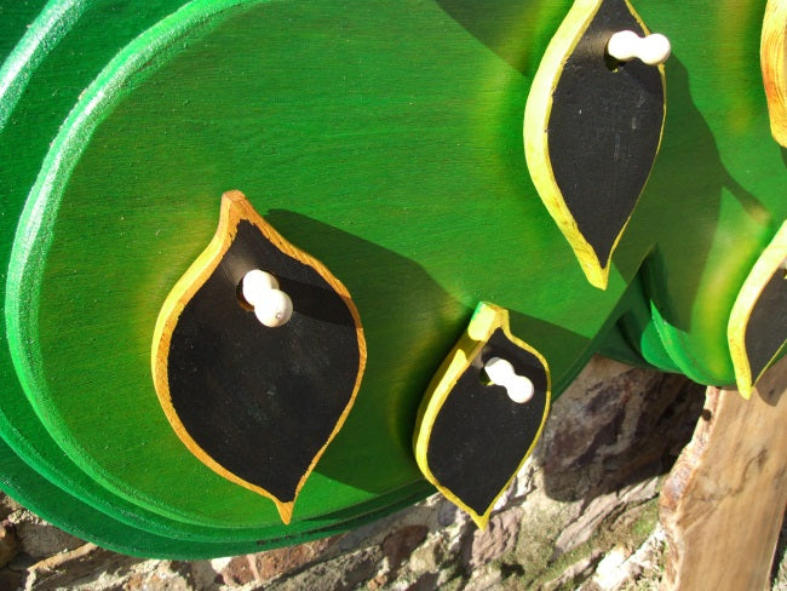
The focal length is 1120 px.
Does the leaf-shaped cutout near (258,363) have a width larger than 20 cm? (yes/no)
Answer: No
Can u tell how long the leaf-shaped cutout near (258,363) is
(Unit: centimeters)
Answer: 18.0
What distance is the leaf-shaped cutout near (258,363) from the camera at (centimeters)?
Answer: 60.6
